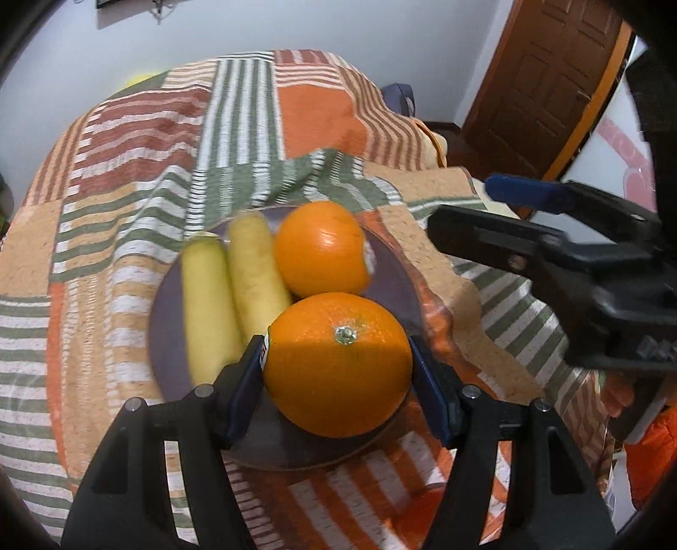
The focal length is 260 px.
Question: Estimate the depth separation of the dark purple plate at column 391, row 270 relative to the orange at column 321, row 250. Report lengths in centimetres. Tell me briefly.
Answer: Close to 5 centimetres.

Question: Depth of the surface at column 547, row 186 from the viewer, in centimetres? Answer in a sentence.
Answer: It's about 11 centimetres away.

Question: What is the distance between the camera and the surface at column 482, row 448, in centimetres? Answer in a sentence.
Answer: It's about 5 centimetres away.

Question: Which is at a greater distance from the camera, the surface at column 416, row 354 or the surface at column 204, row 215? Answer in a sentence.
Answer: The surface at column 204, row 215 sits farther back.

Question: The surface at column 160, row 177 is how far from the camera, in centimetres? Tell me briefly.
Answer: Estimated at 20 centimetres.

